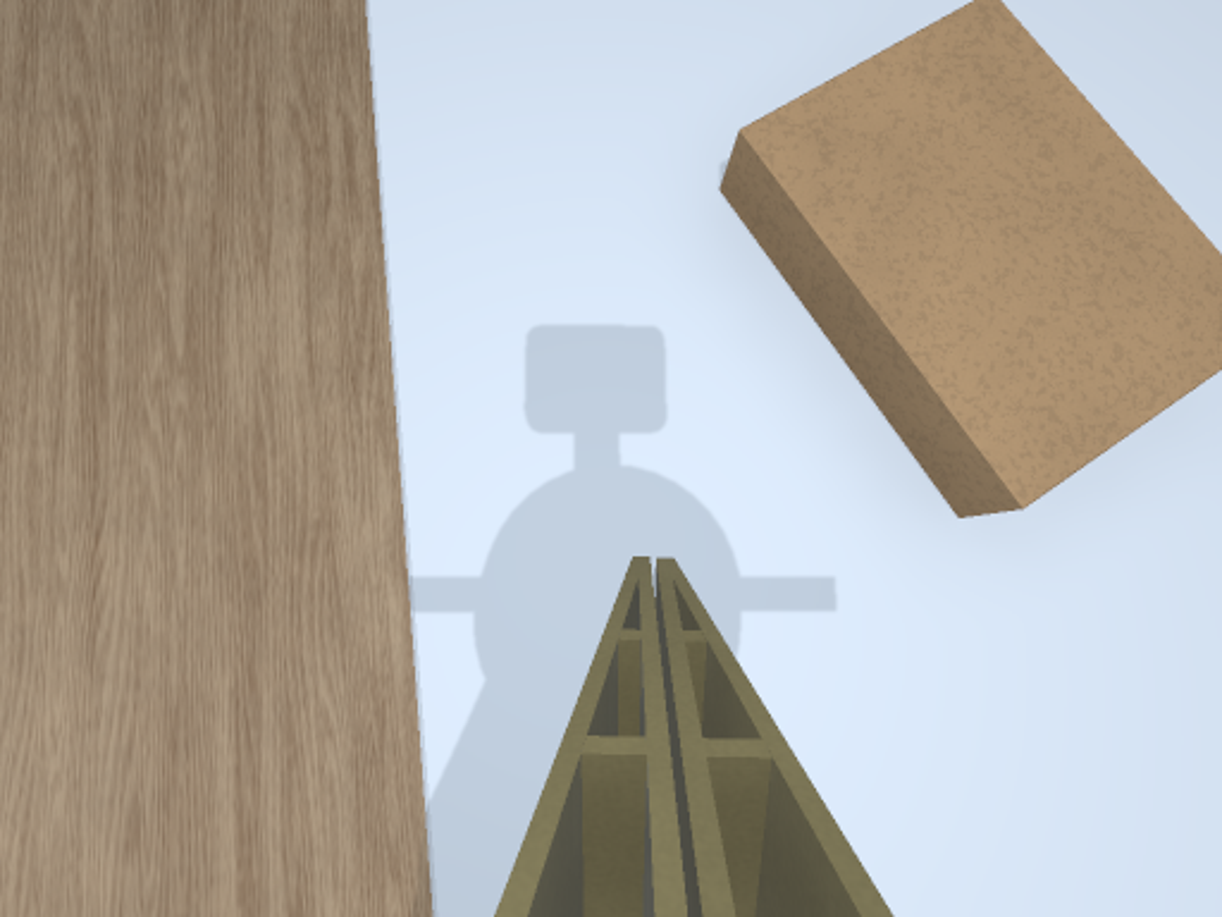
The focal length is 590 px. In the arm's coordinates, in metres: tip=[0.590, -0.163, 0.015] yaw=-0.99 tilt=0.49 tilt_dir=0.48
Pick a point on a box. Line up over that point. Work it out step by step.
Box: at (982, 256)
Where the gripper would land: (627, 582)
Gap right in the picture ≈ 0.110 m
Gap up in the picture ≈ 0.102 m
Picture right, in the arm's axes = (cos(yaw), sin(yaw)) = (cos(-0.99), sin(-0.99)) = (0.549, -0.836)
Picture up, in the arm's axes = (-sin(yaw), cos(yaw)) = (0.836, 0.549)
Move = gap right * picture right + gap up * picture up = 0.110 * (0.549, -0.836) + 0.102 * (0.836, 0.549) = (0.146, -0.036) m
Target = tip + move = (0.590, -0.163) + (0.146, -0.036) = (0.736, -0.199) m
Distance to move = sqrt(0.146^2 + (-0.036)^2) = 0.150 m
Lined up before the move (within 0.02 m)? 0.150 >= 0.02, so no
